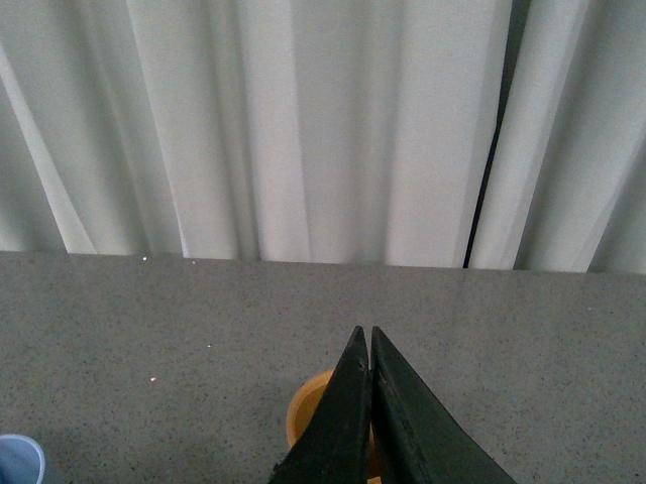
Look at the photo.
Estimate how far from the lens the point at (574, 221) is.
approximately 56.2 cm
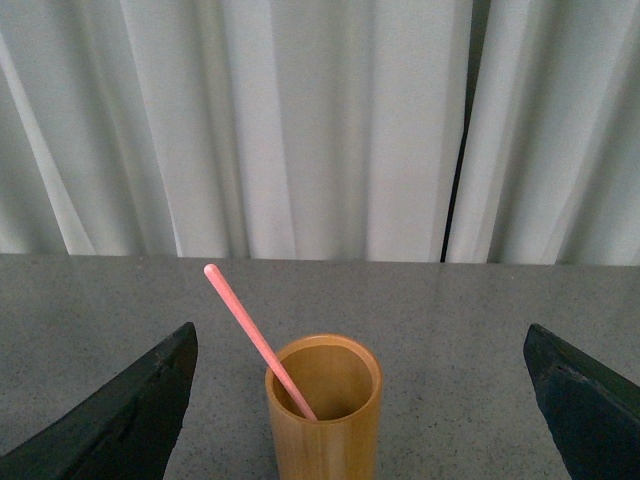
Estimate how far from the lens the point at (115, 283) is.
approximately 60.2 cm
